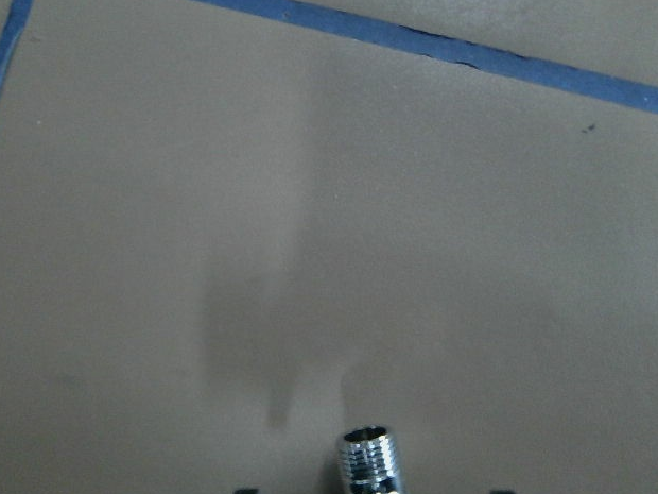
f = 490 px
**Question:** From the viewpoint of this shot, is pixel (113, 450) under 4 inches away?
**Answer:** No

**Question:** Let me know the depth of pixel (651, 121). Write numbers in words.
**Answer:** Eight inches

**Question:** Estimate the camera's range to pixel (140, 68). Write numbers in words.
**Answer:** Eight inches

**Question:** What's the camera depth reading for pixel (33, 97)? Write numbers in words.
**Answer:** Eight inches

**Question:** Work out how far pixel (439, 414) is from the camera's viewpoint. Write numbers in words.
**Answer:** Eight inches

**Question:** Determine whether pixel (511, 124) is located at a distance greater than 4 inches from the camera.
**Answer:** Yes

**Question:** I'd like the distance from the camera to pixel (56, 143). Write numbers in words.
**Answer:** Eight inches

